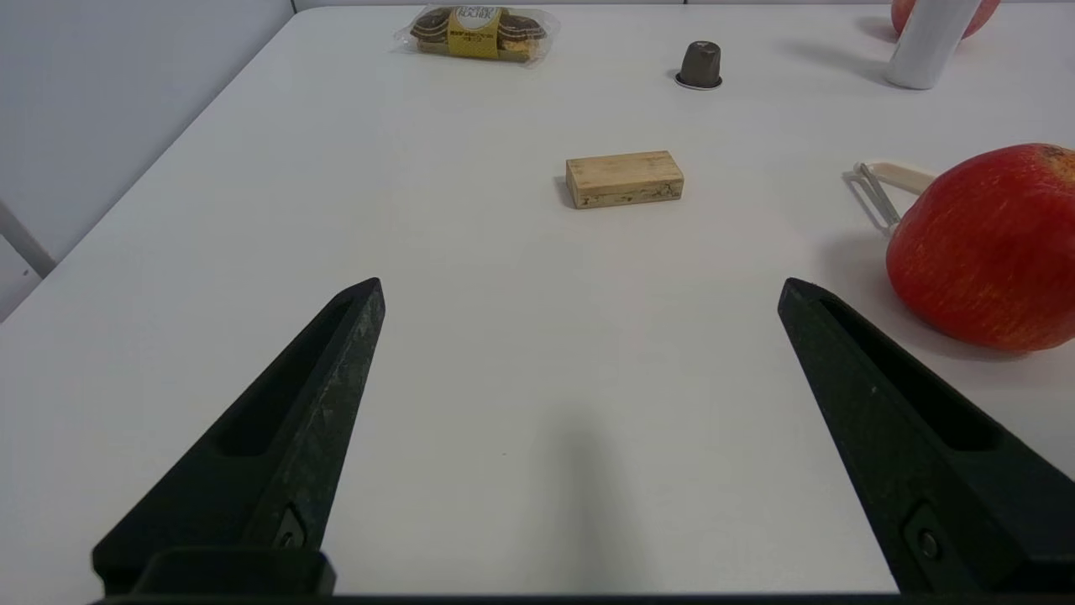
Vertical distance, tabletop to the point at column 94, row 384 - 0 mm.
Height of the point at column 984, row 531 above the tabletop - 106 mm.
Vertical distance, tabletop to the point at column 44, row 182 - 32 mm.
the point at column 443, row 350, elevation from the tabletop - 0 mm.
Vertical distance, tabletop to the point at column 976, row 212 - 56 mm.
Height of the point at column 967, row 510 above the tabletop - 106 mm.
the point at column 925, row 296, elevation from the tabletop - 19 mm.
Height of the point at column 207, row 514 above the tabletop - 109 mm.
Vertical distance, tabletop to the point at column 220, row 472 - 108 mm.
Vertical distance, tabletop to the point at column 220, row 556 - 113 mm.
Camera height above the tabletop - 173 mm.
